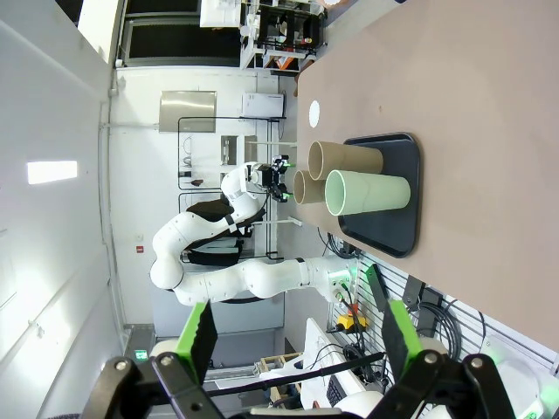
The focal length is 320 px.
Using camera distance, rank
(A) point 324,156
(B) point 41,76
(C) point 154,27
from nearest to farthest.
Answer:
(A) point 324,156, (B) point 41,76, (C) point 154,27

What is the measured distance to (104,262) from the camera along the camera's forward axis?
3706mm

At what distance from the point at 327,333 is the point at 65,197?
2.969 meters

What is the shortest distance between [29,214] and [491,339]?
2.995m

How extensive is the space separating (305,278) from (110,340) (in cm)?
382.0

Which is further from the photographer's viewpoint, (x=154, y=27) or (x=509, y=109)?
(x=154, y=27)

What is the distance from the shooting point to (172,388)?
0.074 metres

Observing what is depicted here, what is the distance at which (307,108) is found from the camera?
1.134 m

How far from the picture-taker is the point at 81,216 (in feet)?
10.307

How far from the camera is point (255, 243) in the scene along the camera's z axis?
4431 mm

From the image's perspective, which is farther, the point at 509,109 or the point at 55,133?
the point at 55,133

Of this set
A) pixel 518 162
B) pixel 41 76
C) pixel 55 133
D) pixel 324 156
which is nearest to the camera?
pixel 518 162

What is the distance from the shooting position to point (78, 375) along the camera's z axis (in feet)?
8.214

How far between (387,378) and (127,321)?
4.657 m

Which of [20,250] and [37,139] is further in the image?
[37,139]

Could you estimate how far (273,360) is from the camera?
3780 millimetres

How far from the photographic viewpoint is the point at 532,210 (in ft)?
1.083

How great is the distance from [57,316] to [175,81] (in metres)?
3.412

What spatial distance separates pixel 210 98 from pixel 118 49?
167.1 cm

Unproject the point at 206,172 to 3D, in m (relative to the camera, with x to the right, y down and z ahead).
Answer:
(-1.024, -0.614, 4.258)

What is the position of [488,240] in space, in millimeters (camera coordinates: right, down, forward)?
(326, 38, 411)

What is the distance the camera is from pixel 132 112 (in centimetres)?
397.0

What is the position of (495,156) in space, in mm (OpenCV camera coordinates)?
(328, -91, 389)
